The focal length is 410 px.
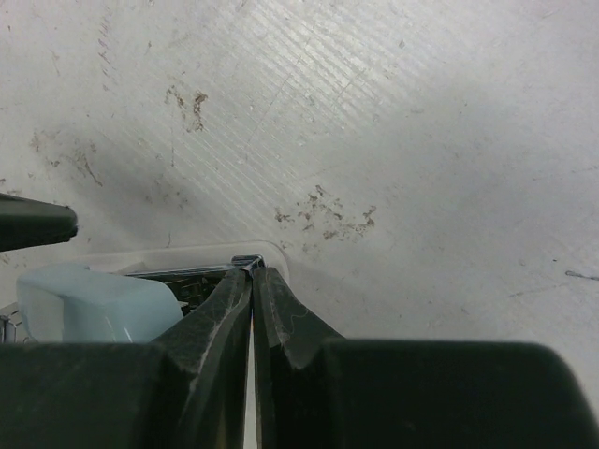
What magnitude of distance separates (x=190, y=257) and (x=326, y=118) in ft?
0.268

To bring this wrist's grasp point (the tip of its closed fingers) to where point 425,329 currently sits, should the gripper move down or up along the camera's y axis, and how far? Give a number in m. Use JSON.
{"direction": "down", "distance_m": 0.022}

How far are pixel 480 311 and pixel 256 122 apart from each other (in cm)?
10.9

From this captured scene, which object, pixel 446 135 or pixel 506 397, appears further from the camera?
pixel 446 135

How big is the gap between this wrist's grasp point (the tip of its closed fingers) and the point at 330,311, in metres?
0.039

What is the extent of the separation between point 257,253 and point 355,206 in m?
0.044

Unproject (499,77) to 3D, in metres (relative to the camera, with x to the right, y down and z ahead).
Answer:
(0.064, -0.048, 0.137)

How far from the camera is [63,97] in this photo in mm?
170

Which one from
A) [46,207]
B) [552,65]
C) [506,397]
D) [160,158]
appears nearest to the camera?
[506,397]

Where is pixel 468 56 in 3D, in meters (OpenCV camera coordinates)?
(0.055, -0.055, 0.137)

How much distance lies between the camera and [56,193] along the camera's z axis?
18.1 centimetres

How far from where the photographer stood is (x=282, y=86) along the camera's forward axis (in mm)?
151

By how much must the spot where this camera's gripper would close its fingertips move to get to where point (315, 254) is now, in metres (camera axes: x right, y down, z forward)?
(0.024, -0.006, 0.014)

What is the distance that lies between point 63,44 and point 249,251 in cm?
12.0

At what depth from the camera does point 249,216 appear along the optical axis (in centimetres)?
16.4

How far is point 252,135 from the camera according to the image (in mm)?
157

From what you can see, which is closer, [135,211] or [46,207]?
[46,207]

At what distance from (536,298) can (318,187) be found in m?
0.086

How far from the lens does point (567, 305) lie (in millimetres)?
149

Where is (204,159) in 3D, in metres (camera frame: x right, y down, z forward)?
(-0.039, -0.027, 0.163)

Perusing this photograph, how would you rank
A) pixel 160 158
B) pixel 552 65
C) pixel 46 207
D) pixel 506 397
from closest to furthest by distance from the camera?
pixel 506 397 < pixel 46 207 < pixel 552 65 < pixel 160 158

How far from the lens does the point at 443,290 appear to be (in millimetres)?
156

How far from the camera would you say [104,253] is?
0.183 m

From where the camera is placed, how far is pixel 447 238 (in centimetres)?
15.1

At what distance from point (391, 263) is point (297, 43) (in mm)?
88

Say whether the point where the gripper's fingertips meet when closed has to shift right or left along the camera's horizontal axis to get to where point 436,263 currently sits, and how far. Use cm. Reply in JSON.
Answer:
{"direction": "right", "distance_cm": 6.8}

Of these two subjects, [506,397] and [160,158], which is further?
[160,158]
